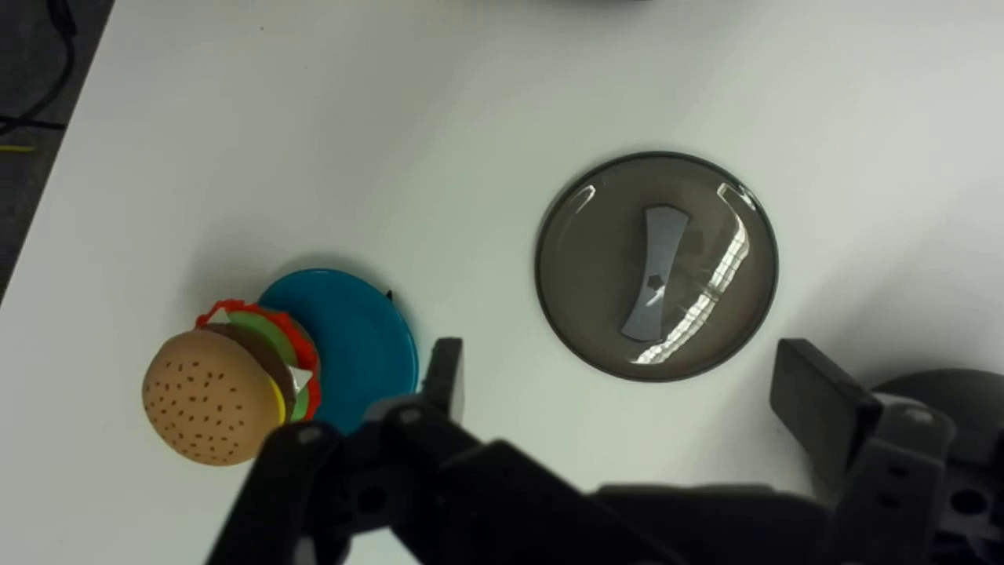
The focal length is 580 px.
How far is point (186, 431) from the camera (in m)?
0.26
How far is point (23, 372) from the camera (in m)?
0.36
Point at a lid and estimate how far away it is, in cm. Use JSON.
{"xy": [656, 248], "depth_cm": 27.5}
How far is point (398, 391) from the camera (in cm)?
31.5
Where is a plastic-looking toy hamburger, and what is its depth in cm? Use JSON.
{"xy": [231, 385], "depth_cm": 25.9}
